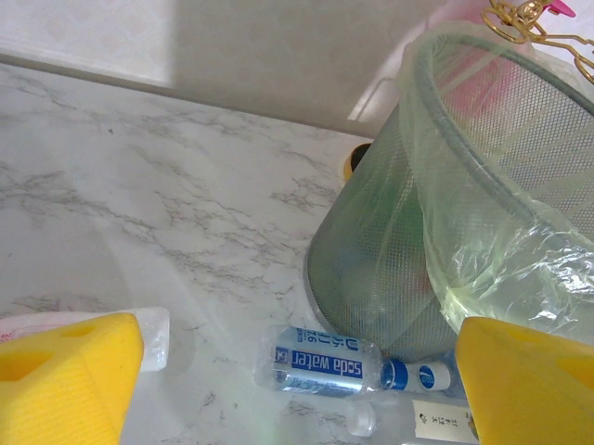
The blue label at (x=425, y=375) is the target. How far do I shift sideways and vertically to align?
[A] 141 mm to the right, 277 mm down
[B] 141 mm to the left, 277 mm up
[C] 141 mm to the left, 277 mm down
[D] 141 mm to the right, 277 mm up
[A]
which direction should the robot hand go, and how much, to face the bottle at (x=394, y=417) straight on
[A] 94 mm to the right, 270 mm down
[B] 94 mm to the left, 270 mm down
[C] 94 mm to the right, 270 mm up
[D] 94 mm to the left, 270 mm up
[A]
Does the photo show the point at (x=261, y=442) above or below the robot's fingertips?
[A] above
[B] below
[B]
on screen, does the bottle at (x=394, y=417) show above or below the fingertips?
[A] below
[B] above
[A]
